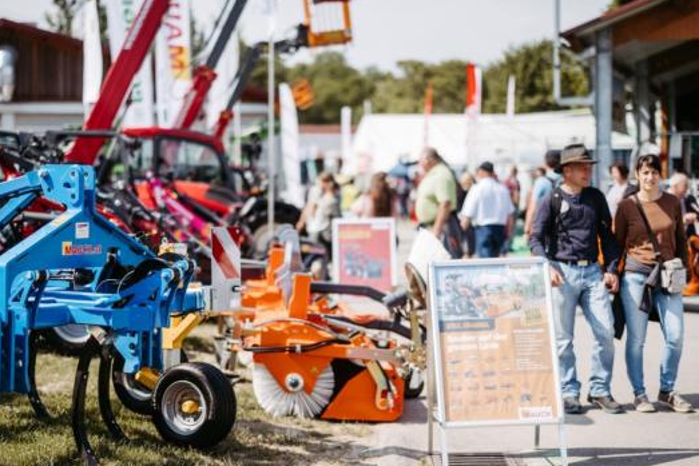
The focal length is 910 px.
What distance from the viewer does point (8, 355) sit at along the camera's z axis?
471 cm

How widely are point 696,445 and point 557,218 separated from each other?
1859 millimetres

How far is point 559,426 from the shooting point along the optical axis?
5.43 metres

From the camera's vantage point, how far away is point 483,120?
95.7ft

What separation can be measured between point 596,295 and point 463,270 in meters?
1.63

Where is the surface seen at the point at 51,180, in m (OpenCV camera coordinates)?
(-1.71, -0.30, 5.21)

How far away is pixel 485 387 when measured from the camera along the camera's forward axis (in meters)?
5.45

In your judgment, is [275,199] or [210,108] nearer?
[275,199]

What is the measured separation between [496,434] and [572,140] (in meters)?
13.7

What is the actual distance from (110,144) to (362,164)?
62.5 feet

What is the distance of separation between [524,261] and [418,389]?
2.25 meters

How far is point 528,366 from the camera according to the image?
5.53 metres

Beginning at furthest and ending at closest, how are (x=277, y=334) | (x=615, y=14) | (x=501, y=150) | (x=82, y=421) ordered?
(x=501, y=150) > (x=615, y=14) > (x=277, y=334) > (x=82, y=421)

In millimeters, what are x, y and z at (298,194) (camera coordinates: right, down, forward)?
(-1123, -857, 20098)

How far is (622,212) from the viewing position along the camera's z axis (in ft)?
23.0

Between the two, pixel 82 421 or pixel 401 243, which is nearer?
pixel 82 421

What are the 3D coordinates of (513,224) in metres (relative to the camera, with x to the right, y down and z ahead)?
(2.78, -0.14, 15.39)

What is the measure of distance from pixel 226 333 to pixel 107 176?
724cm

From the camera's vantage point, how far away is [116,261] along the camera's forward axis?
559cm

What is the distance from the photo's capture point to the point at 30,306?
4.77 m

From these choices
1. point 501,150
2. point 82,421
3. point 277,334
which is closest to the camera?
point 82,421

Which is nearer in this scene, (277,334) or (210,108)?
(277,334)

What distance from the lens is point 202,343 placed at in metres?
9.66
